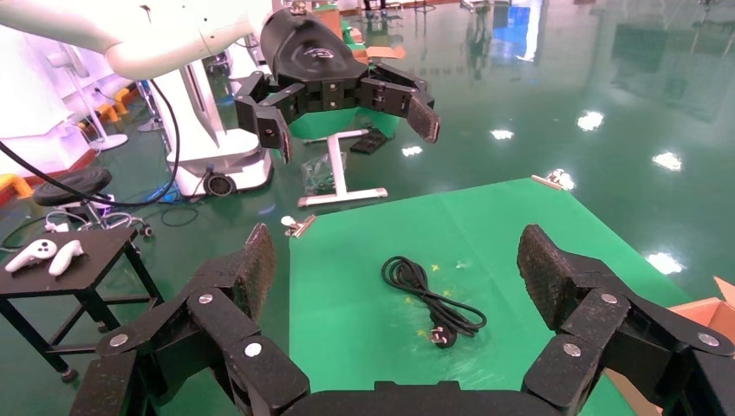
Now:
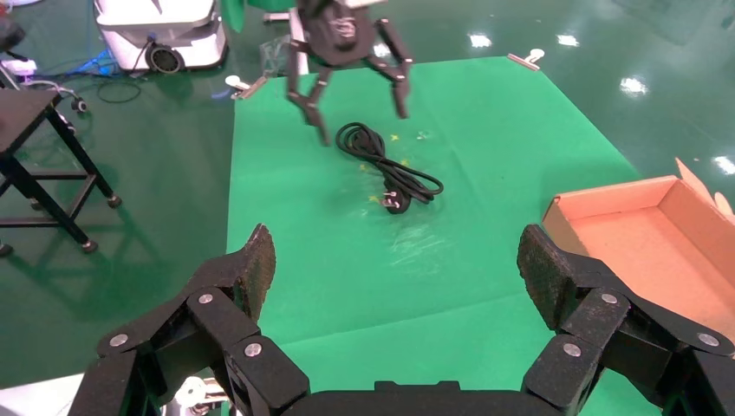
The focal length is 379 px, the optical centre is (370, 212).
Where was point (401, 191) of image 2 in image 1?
[447, 327]
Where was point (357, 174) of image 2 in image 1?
[404, 308]
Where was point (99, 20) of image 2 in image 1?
[168, 158]
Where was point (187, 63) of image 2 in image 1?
[238, 186]
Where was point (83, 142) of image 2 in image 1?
[146, 263]
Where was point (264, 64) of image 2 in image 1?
[306, 181]
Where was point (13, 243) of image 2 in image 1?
[79, 367]
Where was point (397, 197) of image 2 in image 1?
[444, 332]
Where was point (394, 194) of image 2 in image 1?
[441, 329]
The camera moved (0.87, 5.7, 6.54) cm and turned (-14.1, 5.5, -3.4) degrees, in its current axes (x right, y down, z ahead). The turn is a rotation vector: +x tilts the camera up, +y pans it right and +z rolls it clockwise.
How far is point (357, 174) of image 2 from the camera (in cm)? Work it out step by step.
In image 1: (404, 308)
Lens distortion: small
Without the rotation = (404, 308) rotated by (14.1, -5.5, 3.4) degrees = (364, 213)
Shift in y = 213 - 174 = 39 px
Pixels from centre = 213 - 212 = 1 px
Depth = (focal length * move down - pixels from centre * move ahead) / shift = (379 * 5.7 - 1 * 6.54) / 39 = (2160.3 - 6.54) / 39 = 2153.76 / 39 = 55.2 cm
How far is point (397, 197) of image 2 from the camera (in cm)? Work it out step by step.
In image 1: (444, 332)
Lens distortion: small
Without the rotation = (444, 332) rotated by (14.1, -5.5, 3.4) degrees = (400, 237)
Shift in y = 237 - 197 = 40 px
Pixels from centre = 237 - 212 = 25 px
Depth = (focal length * move down - pixels from centre * move ahead) / shift = (379 * 5.7 - 25 * 6.54) / 40 = (2160.3 - 163.5) / 40 = 1996.8 / 40 = 49.9 cm
